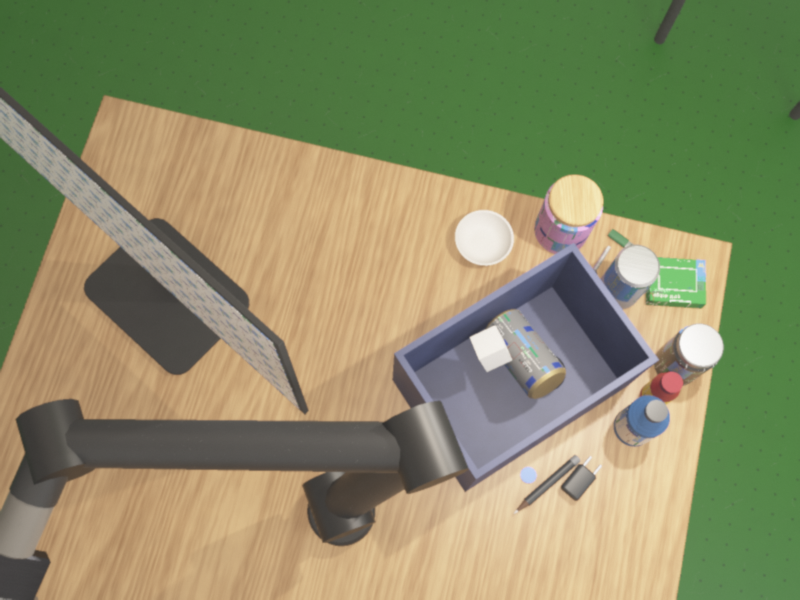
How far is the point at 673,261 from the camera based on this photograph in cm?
153.5

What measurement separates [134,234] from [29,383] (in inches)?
18.42

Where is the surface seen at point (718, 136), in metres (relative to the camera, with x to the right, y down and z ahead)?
(0.776, -0.398, 2.400)

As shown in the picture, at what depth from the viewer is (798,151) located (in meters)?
2.393

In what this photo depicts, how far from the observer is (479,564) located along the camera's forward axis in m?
1.421

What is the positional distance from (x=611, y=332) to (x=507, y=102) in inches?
44.45

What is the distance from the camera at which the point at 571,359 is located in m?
1.509

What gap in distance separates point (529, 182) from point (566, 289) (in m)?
0.905

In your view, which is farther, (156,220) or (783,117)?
(783,117)

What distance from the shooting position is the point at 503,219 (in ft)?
5.085

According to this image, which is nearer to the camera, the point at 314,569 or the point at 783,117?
the point at 314,569

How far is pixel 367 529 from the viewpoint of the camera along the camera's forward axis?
1399 millimetres

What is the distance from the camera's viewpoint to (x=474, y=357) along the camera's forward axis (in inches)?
59.33

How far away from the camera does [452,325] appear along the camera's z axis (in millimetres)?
1351

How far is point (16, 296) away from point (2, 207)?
0.225m

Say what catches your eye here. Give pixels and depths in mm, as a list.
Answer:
- block (490, 348): 1370 mm

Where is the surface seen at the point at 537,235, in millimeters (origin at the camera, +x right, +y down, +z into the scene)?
(216, -102, 1550)

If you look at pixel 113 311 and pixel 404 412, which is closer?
pixel 404 412
